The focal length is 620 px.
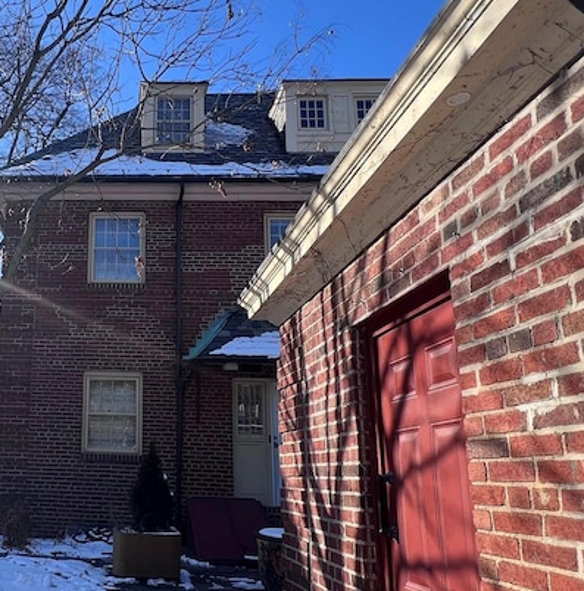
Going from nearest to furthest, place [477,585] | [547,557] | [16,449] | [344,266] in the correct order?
[547,557]
[477,585]
[344,266]
[16,449]

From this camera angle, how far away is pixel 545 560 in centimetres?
180

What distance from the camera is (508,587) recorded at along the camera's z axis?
1965 millimetres

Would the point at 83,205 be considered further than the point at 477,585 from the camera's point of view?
Yes

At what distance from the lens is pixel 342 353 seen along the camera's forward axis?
144 inches

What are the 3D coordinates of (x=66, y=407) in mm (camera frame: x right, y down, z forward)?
(-4170, 2077, 11113)

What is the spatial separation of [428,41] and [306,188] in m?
10.1

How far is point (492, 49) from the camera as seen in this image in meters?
2.00

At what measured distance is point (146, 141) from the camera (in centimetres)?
1297

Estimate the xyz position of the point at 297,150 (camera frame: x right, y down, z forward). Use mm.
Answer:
(95, -3109, 13858)

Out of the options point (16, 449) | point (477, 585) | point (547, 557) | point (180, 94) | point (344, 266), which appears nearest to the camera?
point (547, 557)

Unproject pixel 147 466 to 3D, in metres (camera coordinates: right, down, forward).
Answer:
(-2.04, 2.42, 8.52)

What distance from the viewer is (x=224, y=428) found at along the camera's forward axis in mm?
11220

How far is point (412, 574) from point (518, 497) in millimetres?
1191

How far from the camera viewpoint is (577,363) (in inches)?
67.7

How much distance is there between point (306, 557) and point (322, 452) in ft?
2.76

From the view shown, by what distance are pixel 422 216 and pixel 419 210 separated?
46 mm

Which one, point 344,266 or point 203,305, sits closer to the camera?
point 344,266

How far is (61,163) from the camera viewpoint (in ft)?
39.4

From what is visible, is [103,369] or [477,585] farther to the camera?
[103,369]

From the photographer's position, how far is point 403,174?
2.70m

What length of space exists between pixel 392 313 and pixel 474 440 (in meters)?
1.05

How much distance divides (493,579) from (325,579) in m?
1.95
